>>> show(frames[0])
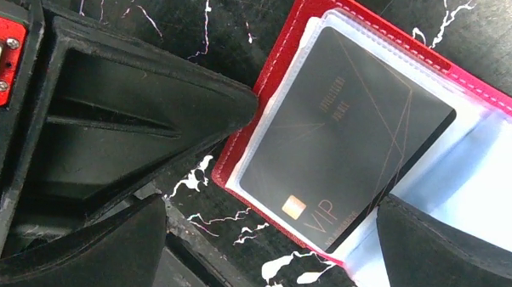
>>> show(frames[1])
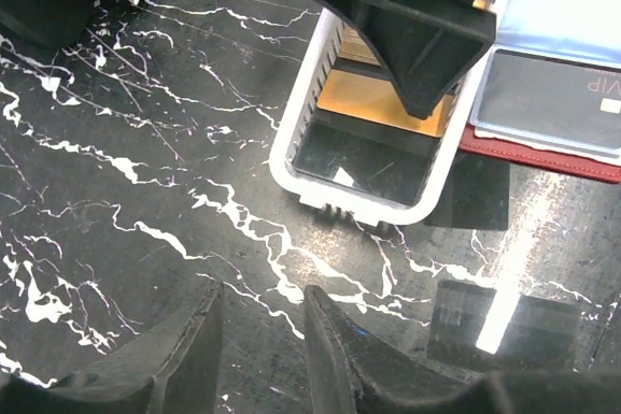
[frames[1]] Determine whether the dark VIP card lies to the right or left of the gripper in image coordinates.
right
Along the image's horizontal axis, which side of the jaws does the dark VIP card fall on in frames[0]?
right
